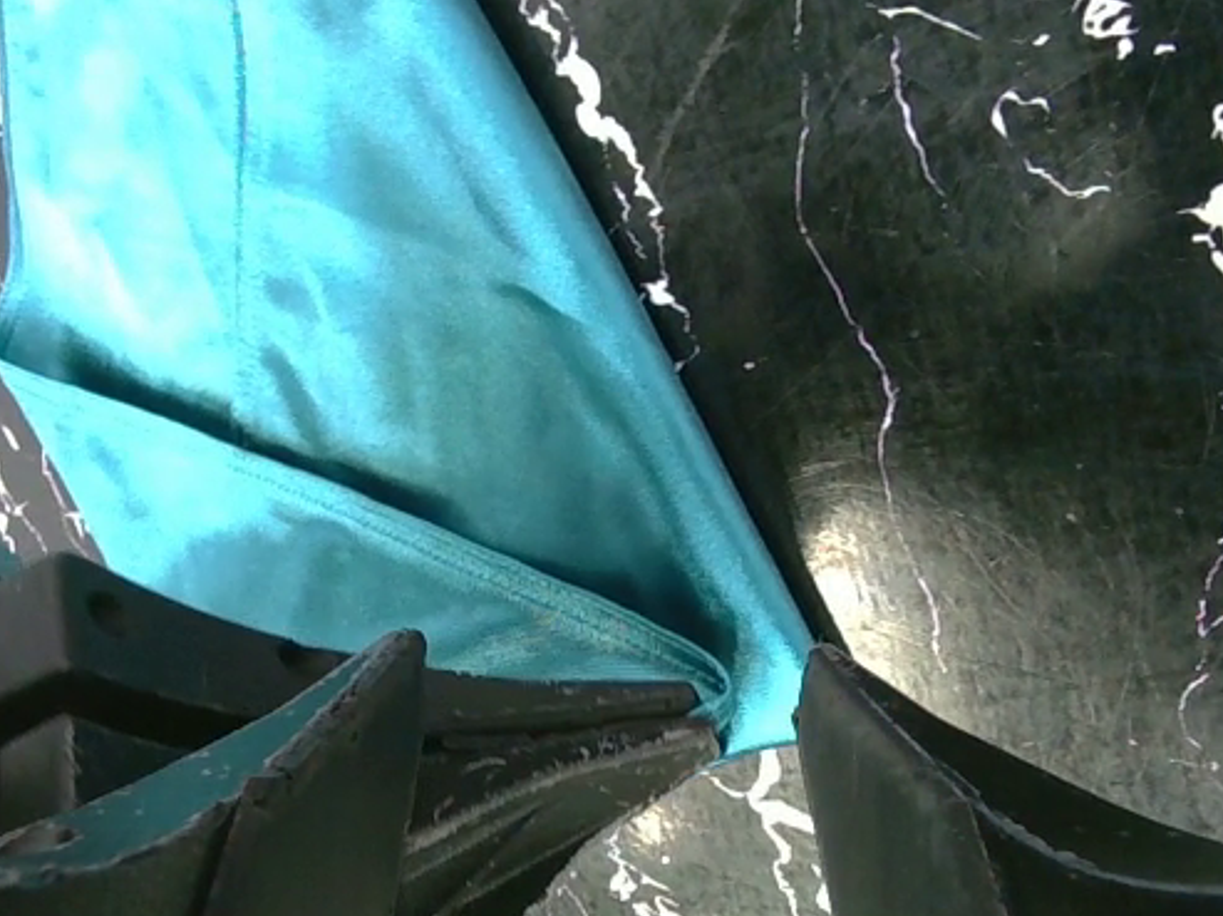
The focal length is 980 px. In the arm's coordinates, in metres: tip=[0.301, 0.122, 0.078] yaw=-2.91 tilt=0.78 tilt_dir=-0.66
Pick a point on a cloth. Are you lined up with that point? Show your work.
Cloth: pixel (303, 311)
Where the gripper would land if lowered vertically: (760, 563)
Offset right in the image ≈ -0.125 m
Offset up in the image ≈ 0.048 m
Image right, in the arm's axes = (cos(yaw), sin(yaw)) = (cos(-2.91), sin(-2.91)) = (-0.973, -0.230)
Image up, in the arm's axes = (-sin(yaw), cos(yaw)) = (0.230, -0.973)
Move = offset right * image right + offset up * image up = -0.125 * (-0.973, -0.230) + 0.048 * (0.230, -0.973) = (0.133, -0.018) m
Target = tip + move = (0.301, 0.122) + (0.133, -0.018) = (0.434, 0.104) m
Length of the move = sqrt(0.133^2 + (-0.018)^2) = 0.134 m
Lined up (within 0.02 m)? 0.134 >= 0.02, so no
